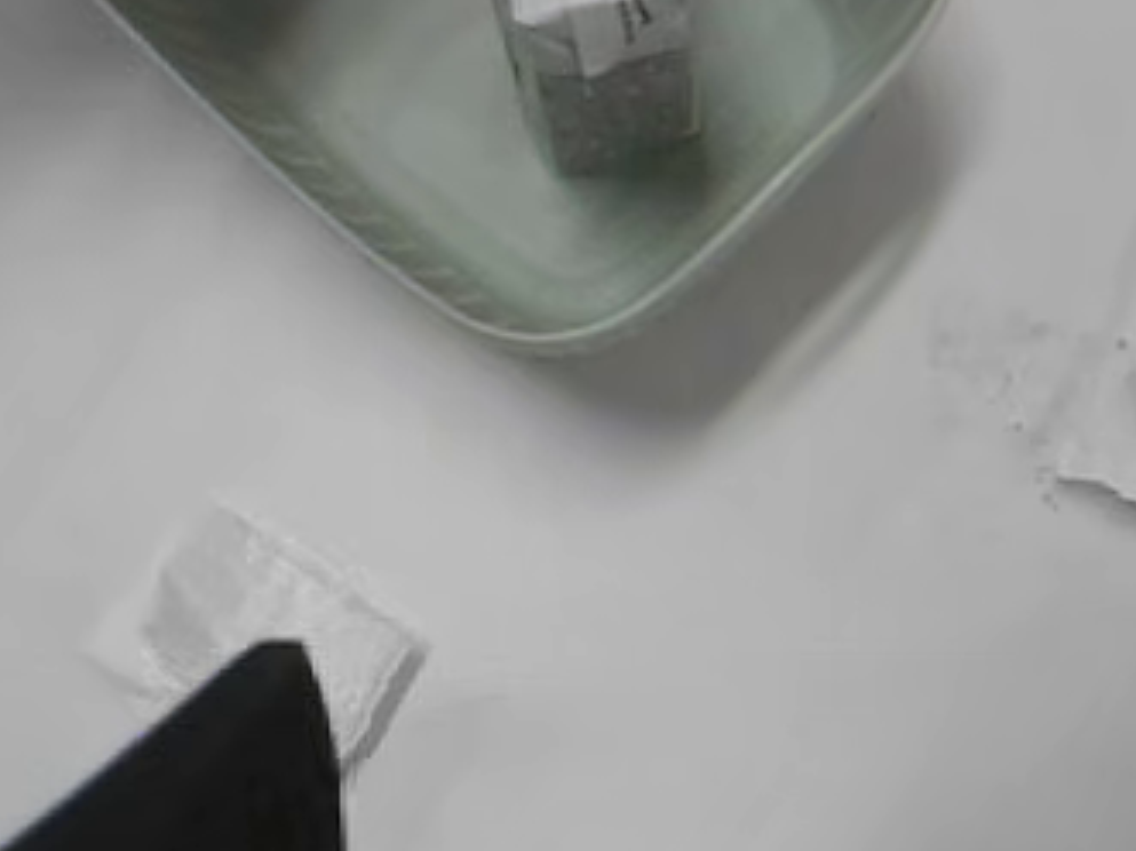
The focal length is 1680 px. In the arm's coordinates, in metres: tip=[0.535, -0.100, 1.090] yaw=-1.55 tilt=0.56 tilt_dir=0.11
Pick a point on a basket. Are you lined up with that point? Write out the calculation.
Basket: at (832, 39)
Where the gripper would land: (834, 679)
Error right in the image ≈ 0.001 m
Error up in the image ≈ 0.164 m
Image right, in the arm's axes = (cos(yaw), sin(yaw)) = (cos(-1.55), sin(-1.55)) = (0.021, -1.000)
Image up, in the arm's axes = (-sin(yaw), cos(yaw)) = (1.000, 0.021)
Move = error right · image right + error up · image up = 0.001 · (0.021, -1.000) + 0.164 · (1.000, 0.021) = (0.164, 0.002) m
New position = tip + move = (0.535, -0.100) + (0.164, 0.002) = (0.699, -0.098) m
Distance to move = √(0.164² + 0.002²) = 0.164 m
Lined up (within 0.02 m)? 0.164 ≥ 0.02, so no
